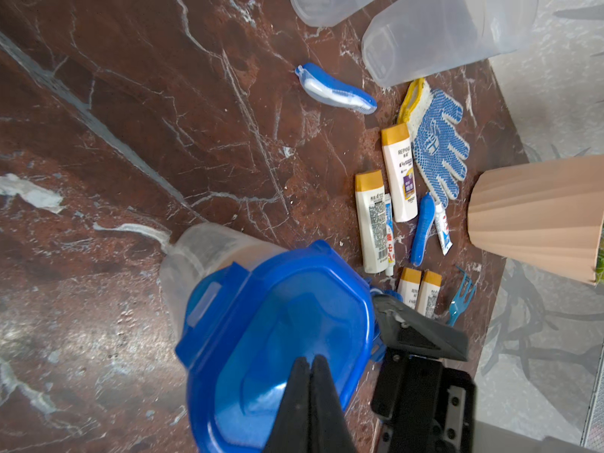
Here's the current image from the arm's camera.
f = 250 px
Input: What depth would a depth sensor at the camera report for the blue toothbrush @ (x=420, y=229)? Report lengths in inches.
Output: 15.5 inches
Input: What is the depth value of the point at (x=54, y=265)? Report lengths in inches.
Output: 6.6 inches
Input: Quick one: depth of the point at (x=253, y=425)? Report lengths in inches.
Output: 3.7 inches
